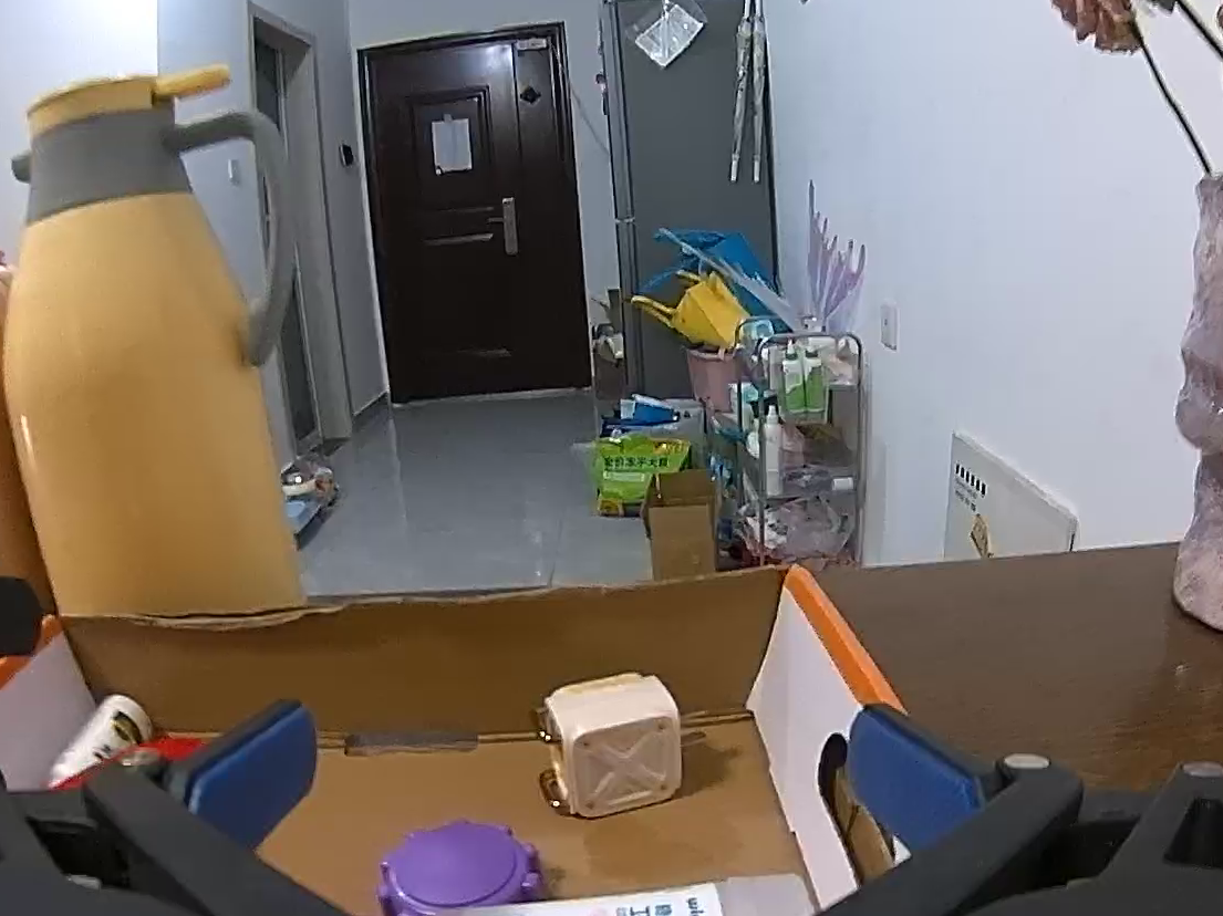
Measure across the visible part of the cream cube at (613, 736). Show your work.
Physical size ≈ 5.1 cm
Edge pixels: (601, 678), (630, 810)
Size in the image = √((630 − 601)² + (810 − 678)²) = 135 px
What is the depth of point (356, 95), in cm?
417.4
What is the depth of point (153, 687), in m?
0.33
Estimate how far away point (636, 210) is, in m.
2.75
